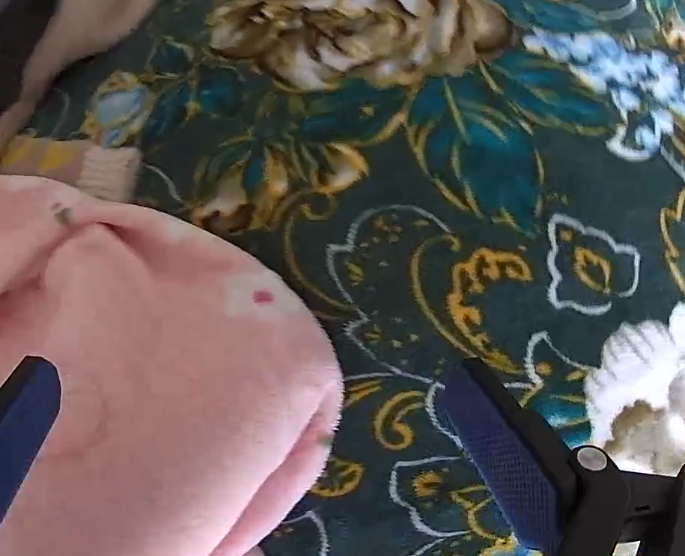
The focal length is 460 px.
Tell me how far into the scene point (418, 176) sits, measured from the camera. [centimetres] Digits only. 24.1
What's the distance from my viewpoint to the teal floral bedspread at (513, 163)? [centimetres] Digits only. 23.3
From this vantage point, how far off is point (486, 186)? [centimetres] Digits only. 23.1
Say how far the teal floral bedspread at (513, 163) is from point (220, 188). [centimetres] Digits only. 17.0
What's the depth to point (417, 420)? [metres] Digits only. 0.204
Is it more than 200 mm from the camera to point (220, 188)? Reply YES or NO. YES
